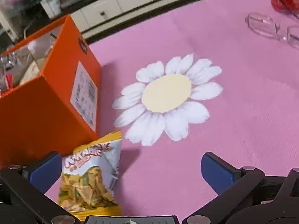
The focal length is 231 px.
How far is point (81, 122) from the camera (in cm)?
22.4
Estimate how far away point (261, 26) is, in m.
0.281
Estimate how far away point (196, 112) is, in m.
0.224
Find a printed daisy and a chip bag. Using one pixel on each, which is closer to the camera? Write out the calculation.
Printed daisy: at (166, 98), depth ≈ 25.5 cm
Chip bag: at (91, 178), depth ≈ 17.8 cm
Depths: 17.8 < 25.5
Closer: chip bag
